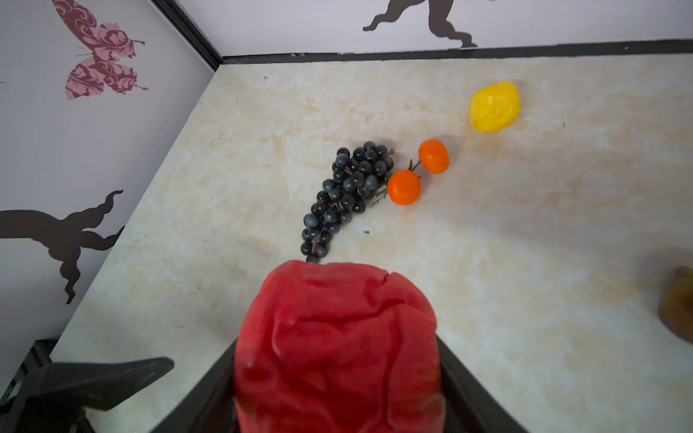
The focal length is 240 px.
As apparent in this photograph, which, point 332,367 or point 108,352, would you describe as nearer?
point 332,367

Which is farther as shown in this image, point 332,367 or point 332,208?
point 332,208

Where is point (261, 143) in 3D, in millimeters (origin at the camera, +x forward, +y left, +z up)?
(475, 150, 119)

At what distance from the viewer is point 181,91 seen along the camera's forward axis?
2.082 ft

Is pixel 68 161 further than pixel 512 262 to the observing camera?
Yes

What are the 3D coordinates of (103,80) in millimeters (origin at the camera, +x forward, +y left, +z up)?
(507, 491, 250)

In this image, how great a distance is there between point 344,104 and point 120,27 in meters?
0.512

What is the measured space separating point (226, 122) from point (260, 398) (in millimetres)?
572

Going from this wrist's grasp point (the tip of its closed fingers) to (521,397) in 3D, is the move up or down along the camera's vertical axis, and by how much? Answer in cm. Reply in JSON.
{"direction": "down", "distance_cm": 11.3}

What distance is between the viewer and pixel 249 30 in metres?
0.557

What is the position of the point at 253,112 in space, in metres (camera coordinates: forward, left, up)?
(0.517, 0.179, 0.191)

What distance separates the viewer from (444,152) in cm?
29.9

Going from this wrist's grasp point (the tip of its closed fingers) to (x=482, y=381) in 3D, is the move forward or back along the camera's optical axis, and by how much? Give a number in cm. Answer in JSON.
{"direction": "forward", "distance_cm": 14.3}

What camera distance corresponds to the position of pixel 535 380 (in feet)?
0.739

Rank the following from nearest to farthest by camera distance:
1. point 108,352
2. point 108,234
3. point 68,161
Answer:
point 108,352 → point 68,161 → point 108,234

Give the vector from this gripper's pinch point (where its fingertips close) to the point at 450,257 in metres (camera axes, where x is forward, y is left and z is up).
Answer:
(0.192, -0.133, -0.003)

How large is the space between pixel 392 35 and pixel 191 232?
0.501m

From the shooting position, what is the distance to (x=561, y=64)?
1.048 feet

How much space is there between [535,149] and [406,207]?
0.165 m

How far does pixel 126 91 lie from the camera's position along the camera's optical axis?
543mm

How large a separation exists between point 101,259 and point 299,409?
754 millimetres

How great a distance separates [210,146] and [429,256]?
48.7 cm

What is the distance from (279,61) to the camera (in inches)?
22.25

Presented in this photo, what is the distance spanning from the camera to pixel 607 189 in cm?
25.6

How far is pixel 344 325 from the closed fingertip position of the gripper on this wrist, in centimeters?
3.1

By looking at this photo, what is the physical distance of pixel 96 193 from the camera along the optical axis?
54.0 cm

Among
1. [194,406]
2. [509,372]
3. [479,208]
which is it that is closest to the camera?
[194,406]
